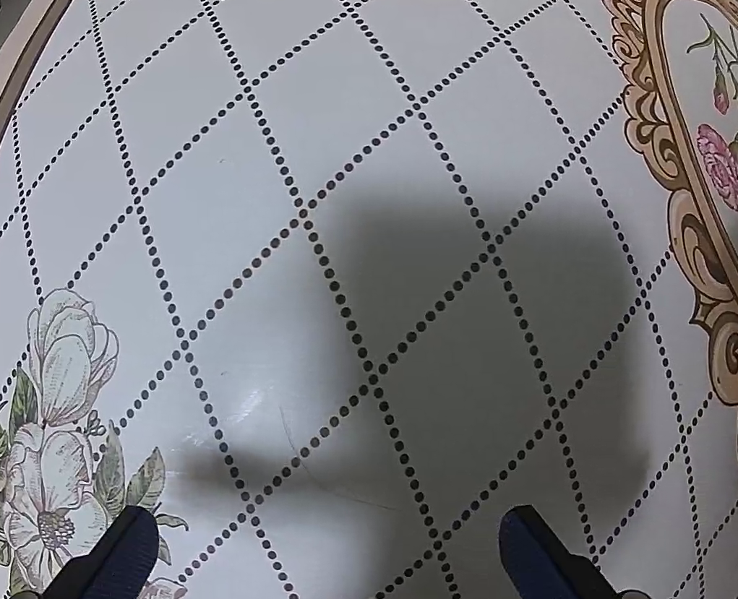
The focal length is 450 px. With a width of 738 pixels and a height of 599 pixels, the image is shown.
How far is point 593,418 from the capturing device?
15.2 cm

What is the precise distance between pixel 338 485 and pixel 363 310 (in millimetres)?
63

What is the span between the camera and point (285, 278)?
158 mm

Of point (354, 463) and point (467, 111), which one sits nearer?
point (354, 463)

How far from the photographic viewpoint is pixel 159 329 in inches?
6.05

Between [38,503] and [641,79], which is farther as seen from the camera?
[641,79]

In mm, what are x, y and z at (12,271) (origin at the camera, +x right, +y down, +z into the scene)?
(-162, -22, 156)

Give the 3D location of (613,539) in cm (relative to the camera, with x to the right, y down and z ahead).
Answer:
(10.6, 9.3, 14.4)

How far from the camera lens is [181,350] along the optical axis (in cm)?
15.3

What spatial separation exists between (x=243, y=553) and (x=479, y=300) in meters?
0.13

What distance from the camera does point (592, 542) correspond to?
0.14 m

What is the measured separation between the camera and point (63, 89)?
0.566 ft

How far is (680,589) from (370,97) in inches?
10.40

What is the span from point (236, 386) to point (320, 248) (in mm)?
58

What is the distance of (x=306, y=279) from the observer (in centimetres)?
15.8

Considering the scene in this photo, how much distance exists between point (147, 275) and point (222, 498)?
9.0 centimetres

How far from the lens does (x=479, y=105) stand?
171mm

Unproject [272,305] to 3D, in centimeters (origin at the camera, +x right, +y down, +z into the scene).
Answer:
(-3.4, 0.2, 15.6)

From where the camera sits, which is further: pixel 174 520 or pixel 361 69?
pixel 361 69

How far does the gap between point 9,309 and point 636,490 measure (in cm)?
28.7

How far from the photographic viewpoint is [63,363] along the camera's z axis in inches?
5.93
